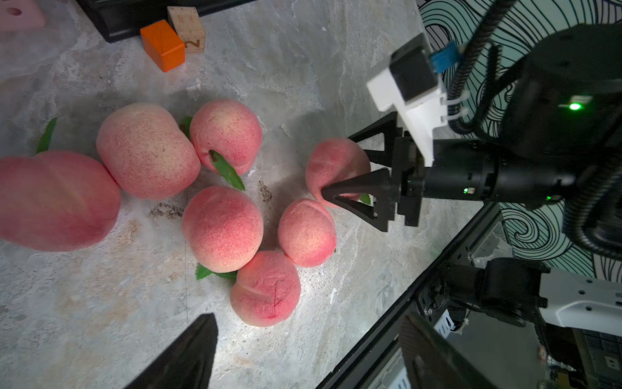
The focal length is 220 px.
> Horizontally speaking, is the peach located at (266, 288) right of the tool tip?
No
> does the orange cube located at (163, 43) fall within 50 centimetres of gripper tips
Yes
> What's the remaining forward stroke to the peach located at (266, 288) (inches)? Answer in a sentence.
The fingertips would draw level with the peach located at (266, 288) after a forward move of 3.6 inches.
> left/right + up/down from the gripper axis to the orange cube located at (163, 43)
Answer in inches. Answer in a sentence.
To line the gripper up with the orange cube located at (163, 43) in its own frame, it should move 6.0 inches left and 4.8 inches up.
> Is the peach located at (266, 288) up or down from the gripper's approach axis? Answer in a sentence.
In the gripper's own frame, pointing straight at the peach located at (266, 288) requires the gripper to move down.
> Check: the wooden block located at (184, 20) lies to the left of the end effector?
Yes
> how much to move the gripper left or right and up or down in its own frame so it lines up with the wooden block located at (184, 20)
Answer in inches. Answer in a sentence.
The sideways and vertical offset from the gripper's axis to the wooden block located at (184, 20) is 5.3 inches left and 5.7 inches up.
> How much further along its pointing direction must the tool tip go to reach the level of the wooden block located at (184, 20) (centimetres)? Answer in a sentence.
The wooden block located at (184, 20) lies ahead of the gripper tips, along the gripper axis, by 23.8 centimetres.
